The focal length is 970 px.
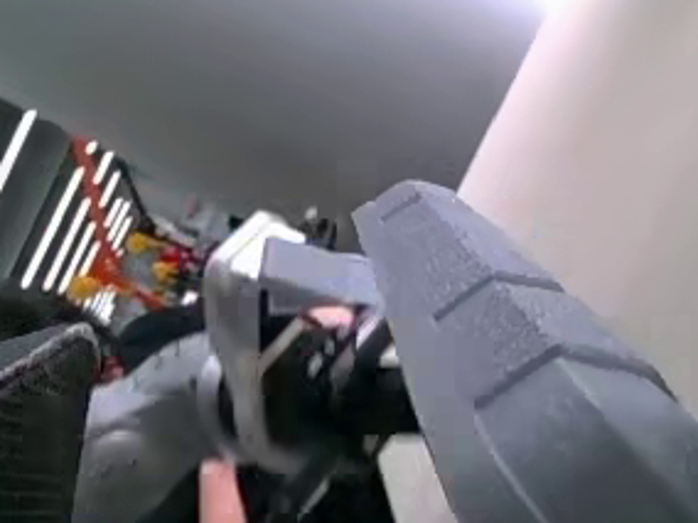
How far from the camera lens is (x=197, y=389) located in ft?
1.354

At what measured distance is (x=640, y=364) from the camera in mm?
95

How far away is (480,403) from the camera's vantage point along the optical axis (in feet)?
0.308

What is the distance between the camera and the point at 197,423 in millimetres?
423

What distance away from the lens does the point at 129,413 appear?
0.432 metres

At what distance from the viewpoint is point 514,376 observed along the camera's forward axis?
93 millimetres

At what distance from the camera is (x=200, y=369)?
1.358 ft

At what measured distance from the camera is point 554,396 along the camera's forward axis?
89 mm

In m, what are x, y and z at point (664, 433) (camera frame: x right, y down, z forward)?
(0.029, 0.016, 0.089)

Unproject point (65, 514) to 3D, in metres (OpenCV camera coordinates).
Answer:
(-0.027, 0.024, 0.091)

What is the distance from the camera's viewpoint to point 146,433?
0.432 m

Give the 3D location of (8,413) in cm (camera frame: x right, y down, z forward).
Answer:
(-2.7, 1.2, 7.6)
